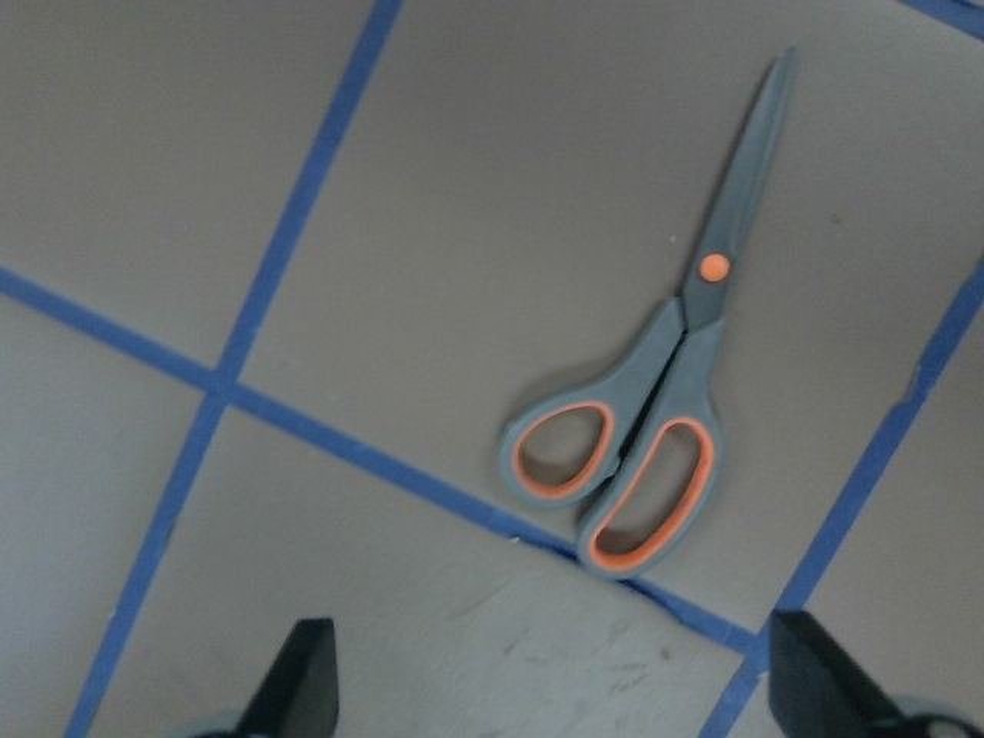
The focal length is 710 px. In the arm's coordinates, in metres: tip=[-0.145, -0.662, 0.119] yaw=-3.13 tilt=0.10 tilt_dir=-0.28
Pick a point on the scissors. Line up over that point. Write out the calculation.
Scissors: at (654, 392)
Spot straight below the gripper: (558, 497)
Offset right in the picture ≈ 0.037 m
Offset up in the picture ≈ 0.040 m
Picture right, in the arm's axes = (cos(yaw), sin(yaw)) = (cos(-3.13), sin(-3.13)) = (-1.000, -0.012)
Picture up, in the arm's axes = (-sin(yaw), cos(yaw)) = (0.012, -1.000)
Move = offset right · picture right + offset up · picture up = 0.037 · (-1.000, -0.012) + 0.040 · (0.012, -1.000) = (-0.037, -0.040) m
Goal = tip + move = (-0.145, -0.662) + (-0.037, -0.040) = (-0.182, -0.702) m
Distance to move = √((-0.037)² + (-0.040)²) = 0.054 m
Lined up before moving (within 0.02 m)? 0.054 ≥ 0.02, so no
